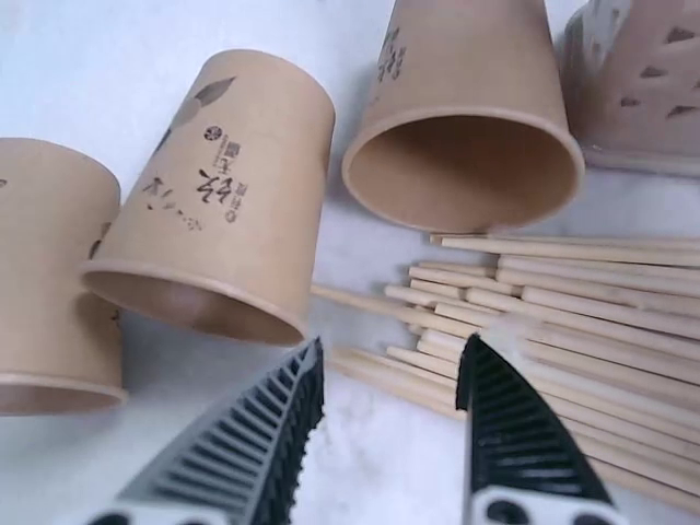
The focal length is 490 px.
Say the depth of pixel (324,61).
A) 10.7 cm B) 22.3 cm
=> B
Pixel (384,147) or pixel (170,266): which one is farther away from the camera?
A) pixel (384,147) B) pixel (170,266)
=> A
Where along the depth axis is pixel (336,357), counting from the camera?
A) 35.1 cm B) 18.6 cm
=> B
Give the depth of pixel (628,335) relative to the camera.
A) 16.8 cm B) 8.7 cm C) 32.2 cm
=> A
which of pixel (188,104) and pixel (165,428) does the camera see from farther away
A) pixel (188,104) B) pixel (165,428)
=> B
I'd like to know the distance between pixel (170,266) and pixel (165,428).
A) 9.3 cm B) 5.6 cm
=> A
